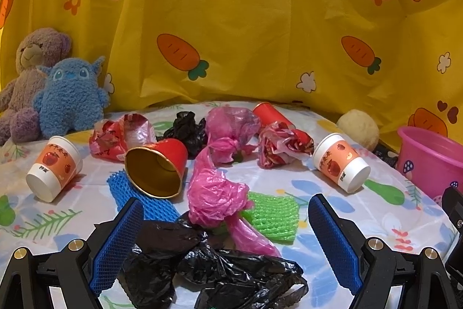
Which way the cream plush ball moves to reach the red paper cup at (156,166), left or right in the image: left.
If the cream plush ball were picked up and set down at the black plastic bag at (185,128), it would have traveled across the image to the left.
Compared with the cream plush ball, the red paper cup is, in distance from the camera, closer.
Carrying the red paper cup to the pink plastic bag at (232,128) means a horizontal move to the right in the frame.
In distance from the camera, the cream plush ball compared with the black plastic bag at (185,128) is farther.
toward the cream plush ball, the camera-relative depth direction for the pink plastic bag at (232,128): farther
